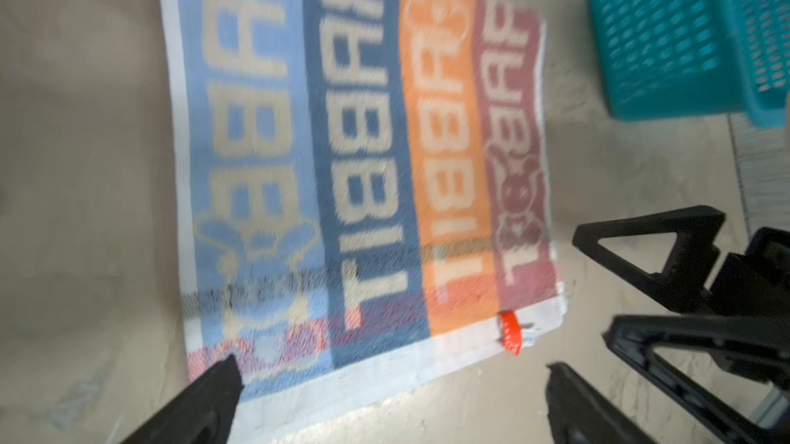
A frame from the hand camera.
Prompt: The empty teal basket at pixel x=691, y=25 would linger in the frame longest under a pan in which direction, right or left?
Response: right

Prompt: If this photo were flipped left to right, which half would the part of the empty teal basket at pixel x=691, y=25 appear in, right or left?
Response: left

